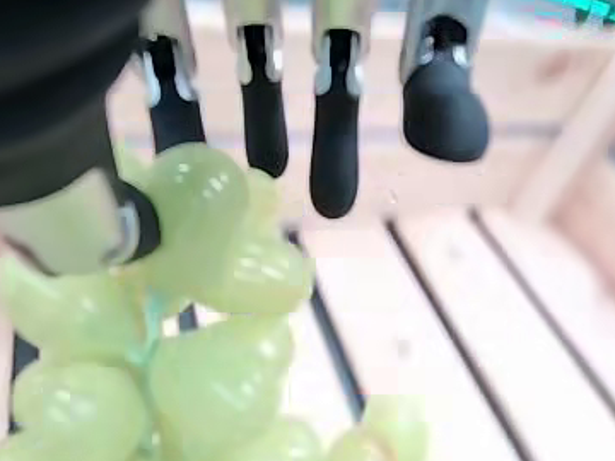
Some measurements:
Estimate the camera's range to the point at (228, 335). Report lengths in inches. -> 4.7
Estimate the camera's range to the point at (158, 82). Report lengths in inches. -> 5.2
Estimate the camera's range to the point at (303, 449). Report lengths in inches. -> 4.9
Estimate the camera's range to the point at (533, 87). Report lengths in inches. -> 14.2
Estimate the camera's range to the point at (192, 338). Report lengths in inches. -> 4.8
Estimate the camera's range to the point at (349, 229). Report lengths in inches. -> 14.9
